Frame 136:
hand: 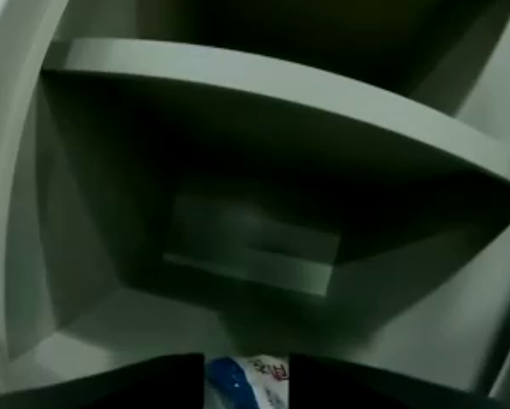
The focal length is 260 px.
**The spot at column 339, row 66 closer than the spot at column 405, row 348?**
No.

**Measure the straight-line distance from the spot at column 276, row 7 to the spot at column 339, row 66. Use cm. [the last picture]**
17.5 centimeters.

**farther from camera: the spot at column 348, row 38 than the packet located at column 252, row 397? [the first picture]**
Yes.

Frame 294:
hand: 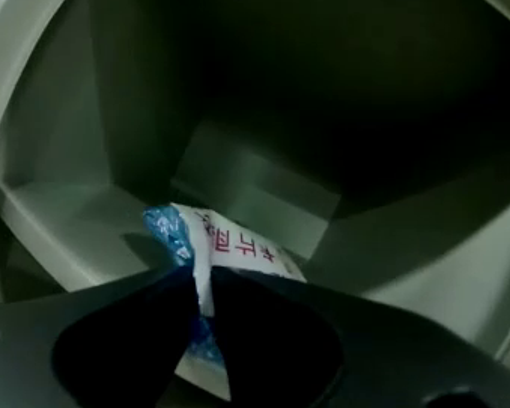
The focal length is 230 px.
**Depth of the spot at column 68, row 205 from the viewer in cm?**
14.0 centimeters.

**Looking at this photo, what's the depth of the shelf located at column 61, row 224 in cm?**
11.4 centimeters.

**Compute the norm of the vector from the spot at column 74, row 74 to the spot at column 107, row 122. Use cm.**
7.1 centimeters.

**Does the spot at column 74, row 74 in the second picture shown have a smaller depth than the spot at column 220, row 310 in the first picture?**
Yes.

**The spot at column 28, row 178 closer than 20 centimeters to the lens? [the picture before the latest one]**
Yes.

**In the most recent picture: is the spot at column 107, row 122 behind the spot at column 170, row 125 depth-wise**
No.

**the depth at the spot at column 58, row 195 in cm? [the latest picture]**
14.2 centimeters.

